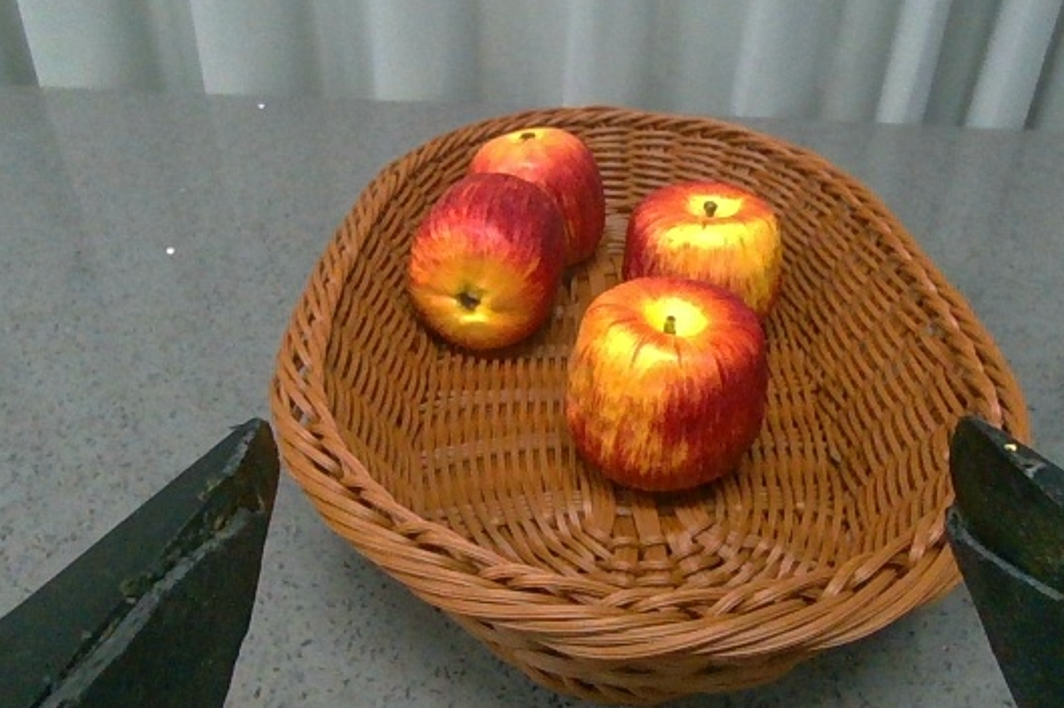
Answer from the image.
The real-world width of the apple seen at column 668, row 383 is close to 6.4 centimeters.
